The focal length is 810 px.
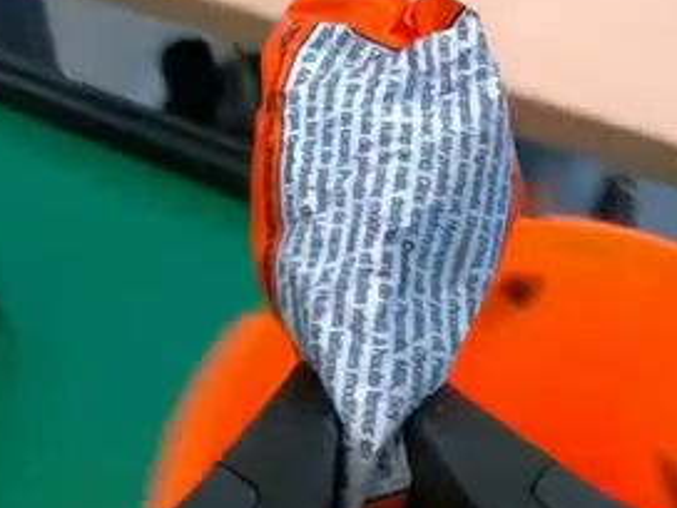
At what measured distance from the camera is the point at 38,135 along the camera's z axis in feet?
1.33

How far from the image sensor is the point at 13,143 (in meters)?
0.40

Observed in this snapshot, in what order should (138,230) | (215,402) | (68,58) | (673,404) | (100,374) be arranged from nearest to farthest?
1. (215,402)
2. (673,404)
3. (100,374)
4. (138,230)
5. (68,58)

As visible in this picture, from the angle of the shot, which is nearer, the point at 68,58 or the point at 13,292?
the point at 13,292

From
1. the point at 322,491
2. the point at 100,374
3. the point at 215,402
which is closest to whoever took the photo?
the point at 322,491

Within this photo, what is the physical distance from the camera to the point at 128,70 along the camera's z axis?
0.43 meters

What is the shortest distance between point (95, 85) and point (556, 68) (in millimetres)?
238

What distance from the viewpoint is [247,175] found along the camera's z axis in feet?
1.26

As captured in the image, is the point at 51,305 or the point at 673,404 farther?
the point at 51,305

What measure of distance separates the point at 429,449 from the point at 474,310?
2.3 cm

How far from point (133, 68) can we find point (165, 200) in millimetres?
94

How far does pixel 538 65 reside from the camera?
0.43m

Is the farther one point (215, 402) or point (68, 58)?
point (68, 58)

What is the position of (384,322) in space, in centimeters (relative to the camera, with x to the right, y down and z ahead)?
(0.5, 0.8, 9.3)

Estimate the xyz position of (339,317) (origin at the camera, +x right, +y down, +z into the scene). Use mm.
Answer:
(0, 7, 93)

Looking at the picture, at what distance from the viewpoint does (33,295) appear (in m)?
0.34

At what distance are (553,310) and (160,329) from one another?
6.94 inches

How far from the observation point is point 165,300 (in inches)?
13.74

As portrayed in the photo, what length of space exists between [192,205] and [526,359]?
7.72 inches

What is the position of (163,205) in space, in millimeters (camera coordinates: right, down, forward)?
(-84, -23, 382)

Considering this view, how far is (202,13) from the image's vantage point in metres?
0.45

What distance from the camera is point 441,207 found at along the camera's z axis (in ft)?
0.32
